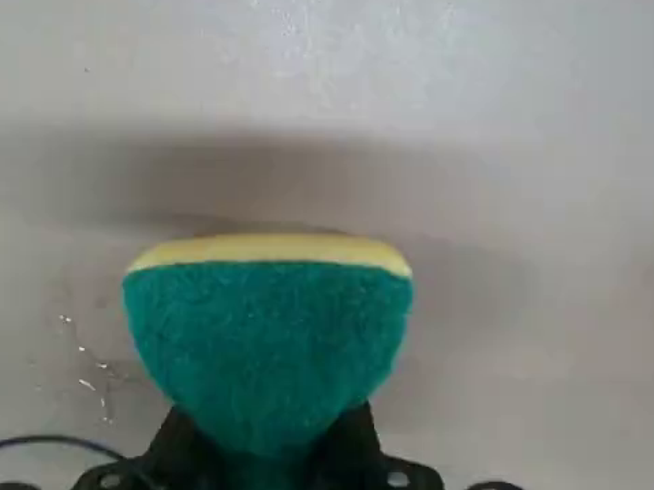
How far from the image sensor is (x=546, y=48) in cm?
16.8

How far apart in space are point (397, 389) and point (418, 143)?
9.0 centimetres

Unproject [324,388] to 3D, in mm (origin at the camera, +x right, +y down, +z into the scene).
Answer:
(-1, 32, 119)

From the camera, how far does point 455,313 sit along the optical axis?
0.622ft

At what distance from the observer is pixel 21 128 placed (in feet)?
0.545

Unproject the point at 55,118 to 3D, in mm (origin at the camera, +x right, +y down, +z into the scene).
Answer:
(-87, -41, 166)

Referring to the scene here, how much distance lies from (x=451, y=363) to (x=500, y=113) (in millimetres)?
89

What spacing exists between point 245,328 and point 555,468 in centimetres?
15.8

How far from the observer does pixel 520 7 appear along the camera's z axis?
0.165 metres

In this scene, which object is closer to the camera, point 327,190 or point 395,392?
point 327,190

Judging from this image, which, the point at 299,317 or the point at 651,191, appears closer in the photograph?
the point at 299,317

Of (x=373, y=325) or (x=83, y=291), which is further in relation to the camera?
(x=83, y=291)

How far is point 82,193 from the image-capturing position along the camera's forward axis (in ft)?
0.565

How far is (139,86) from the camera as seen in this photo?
16.5 cm

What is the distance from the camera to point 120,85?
0.164 metres

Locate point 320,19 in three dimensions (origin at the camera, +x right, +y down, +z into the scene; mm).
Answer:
(-2, -69, 163)

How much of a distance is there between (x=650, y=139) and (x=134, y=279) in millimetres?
167

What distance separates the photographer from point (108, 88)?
0.164 metres

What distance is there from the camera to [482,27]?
6.53 inches

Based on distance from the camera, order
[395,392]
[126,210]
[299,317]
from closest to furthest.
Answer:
[299,317]
[126,210]
[395,392]

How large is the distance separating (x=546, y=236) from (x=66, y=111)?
0.542 feet

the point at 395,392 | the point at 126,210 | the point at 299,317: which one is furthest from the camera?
the point at 395,392

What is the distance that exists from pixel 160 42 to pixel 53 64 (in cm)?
3.4
